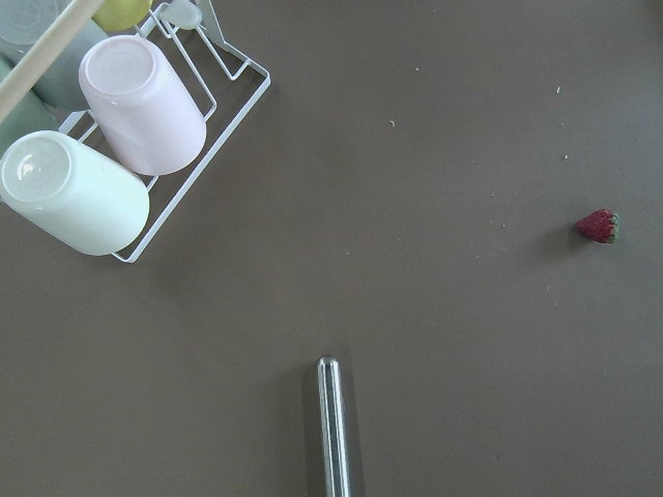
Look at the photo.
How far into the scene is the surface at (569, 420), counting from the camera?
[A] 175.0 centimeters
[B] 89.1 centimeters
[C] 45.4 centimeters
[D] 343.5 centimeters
C
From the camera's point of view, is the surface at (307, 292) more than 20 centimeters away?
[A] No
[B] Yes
B
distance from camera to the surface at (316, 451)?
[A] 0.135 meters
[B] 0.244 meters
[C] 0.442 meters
C
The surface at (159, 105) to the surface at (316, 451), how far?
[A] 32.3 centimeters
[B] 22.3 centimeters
A
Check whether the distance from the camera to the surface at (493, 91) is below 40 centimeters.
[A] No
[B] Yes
A
